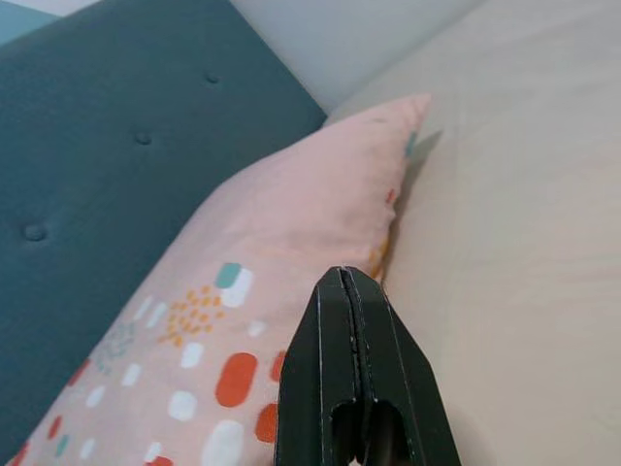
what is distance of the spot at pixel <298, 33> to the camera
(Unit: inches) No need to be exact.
34 inches

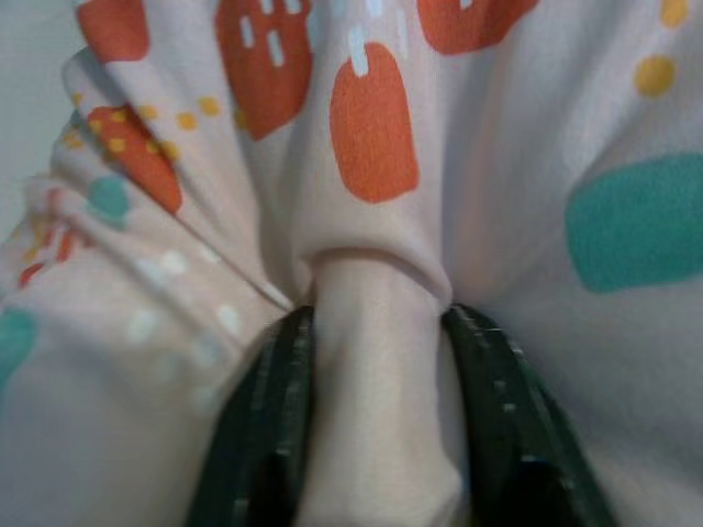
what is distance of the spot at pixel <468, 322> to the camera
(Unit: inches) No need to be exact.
4 inches

